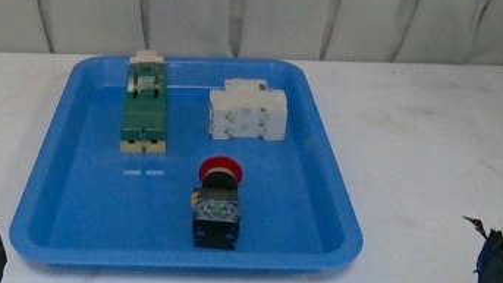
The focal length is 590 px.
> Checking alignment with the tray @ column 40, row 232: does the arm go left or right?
Left, no doubt.
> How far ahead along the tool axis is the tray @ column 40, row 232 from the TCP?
Estimated 0.265 m.
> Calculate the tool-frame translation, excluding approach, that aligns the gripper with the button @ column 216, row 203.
Move 0.021 m to the right and 0.225 m down.
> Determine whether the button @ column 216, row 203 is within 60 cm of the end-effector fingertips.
yes
